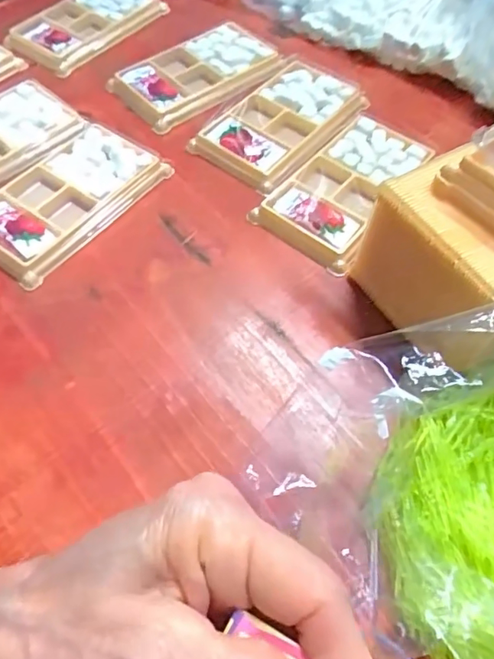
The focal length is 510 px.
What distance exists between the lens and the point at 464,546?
0.231 metres

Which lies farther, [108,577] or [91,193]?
[91,193]

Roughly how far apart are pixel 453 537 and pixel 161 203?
28.4 cm

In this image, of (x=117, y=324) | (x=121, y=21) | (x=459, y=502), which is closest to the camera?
(x=459, y=502)

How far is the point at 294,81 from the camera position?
1.439 ft

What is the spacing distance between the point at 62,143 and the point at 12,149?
0.124 ft

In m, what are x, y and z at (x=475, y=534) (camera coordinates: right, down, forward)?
(0.102, 0.092, 0.230)

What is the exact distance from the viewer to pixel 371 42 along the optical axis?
1.532 feet

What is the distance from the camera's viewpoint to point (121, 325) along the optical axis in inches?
12.70

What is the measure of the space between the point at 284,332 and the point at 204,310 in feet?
0.172

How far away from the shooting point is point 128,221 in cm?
36.8

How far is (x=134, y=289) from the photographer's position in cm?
33.5

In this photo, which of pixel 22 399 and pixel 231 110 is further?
pixel 231 110

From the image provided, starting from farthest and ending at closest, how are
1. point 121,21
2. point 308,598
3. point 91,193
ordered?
1. point 121,21
2. point 91,193
3. point 308,598

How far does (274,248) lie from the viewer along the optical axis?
0.352 metres

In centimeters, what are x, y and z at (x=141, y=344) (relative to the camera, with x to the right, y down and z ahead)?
(-6.5, 0.9, 31.5)

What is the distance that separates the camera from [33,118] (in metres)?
0.402

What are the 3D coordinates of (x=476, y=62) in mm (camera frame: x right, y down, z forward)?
(186, -217, 418)

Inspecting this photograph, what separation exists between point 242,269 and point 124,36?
31.2cm

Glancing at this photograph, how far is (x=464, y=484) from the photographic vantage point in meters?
0.245

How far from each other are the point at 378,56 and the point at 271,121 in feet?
0.463

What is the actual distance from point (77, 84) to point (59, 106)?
2.73 inches

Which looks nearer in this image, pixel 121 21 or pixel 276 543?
pixel 276 543
